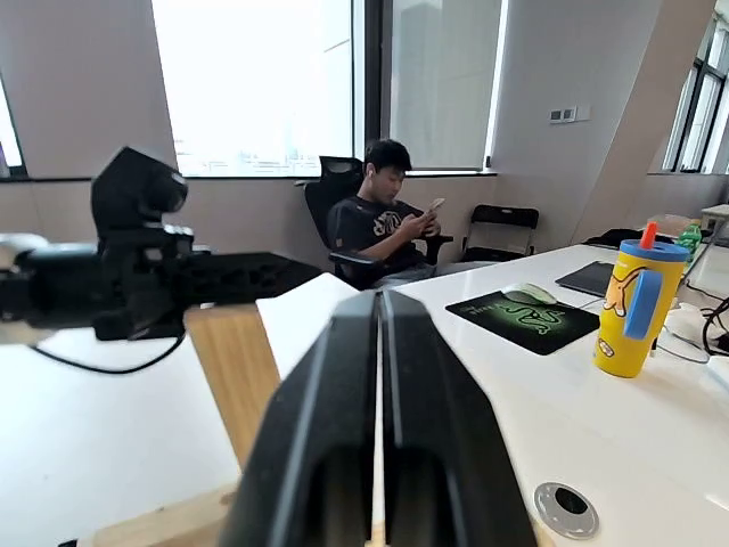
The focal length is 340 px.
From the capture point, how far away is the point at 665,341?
2.183ft

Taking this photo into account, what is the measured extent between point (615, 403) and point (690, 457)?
100mm

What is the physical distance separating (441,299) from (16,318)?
2.454 ft

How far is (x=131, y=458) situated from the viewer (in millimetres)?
377

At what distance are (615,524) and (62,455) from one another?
22.60 inches

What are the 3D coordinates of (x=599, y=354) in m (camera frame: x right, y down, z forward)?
(0.380, 0.111, 0.578)

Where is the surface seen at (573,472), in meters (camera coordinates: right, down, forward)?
(0.221, 0.202, 0.380)

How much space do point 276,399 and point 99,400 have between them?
54.3 cm

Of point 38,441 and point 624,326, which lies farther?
point 624,326

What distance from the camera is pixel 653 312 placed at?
465 mm

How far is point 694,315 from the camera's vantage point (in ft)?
2.21

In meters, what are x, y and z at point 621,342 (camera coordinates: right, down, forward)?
(0.389, 0.084, 0.540)

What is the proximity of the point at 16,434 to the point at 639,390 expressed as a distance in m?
0.83

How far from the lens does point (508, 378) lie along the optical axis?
53.8 centimetres

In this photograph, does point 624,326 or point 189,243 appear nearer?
point 189,243

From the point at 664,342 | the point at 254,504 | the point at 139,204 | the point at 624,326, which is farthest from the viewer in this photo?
the point at 664,342

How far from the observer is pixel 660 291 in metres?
0.46

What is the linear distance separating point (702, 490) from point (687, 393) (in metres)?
0.21

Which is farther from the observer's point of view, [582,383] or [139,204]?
[582,383]

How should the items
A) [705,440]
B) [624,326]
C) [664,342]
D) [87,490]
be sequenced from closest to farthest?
[87,490] < [705,440] < [624,326] < [664,342]

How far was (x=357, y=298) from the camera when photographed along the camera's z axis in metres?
0.09

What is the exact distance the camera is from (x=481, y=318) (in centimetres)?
74.7

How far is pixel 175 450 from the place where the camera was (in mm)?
389
